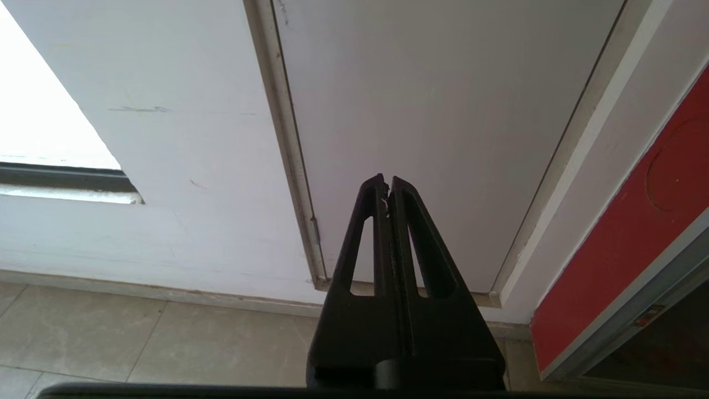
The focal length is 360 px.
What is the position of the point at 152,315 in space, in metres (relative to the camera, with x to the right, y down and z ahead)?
(-0.701, 0.386, 1.244)

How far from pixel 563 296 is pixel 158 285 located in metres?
1.22

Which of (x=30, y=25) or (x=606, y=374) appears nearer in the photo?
(x=30, y=25)

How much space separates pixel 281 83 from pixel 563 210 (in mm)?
602

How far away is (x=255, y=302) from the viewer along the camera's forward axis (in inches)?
47.08

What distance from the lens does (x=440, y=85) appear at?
603 mm

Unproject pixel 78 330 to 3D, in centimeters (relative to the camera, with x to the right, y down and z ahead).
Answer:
(-94.5, 43.5, 122.9)

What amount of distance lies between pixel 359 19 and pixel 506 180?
42.7 cm

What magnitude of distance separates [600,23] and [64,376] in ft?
5.25

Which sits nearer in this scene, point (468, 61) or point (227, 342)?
point (468, 61)

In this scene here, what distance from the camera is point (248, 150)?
0.72 m

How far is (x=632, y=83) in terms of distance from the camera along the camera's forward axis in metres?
0.53

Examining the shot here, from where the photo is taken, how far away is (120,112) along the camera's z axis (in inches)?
27.19

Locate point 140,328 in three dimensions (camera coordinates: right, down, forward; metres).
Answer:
(-0.726, 0.424, 1.214)

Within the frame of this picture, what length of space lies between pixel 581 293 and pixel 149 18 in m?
0.95

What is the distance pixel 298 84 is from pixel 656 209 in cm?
61.9

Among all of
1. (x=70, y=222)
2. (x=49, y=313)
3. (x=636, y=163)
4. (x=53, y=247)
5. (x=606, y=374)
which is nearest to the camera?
(x=636, y=163)

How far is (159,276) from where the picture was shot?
1177 millimetres

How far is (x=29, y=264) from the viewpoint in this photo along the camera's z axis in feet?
4.11

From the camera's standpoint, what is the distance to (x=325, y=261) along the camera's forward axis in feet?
3.42

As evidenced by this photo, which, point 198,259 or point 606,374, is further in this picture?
point 198,259

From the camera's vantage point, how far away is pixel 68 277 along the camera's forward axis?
1279mm

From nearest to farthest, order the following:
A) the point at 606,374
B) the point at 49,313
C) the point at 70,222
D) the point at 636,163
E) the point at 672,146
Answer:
the point at 672,146
the point at 636,163
the point at 606,374
the point at 70,222
the point at 49,313
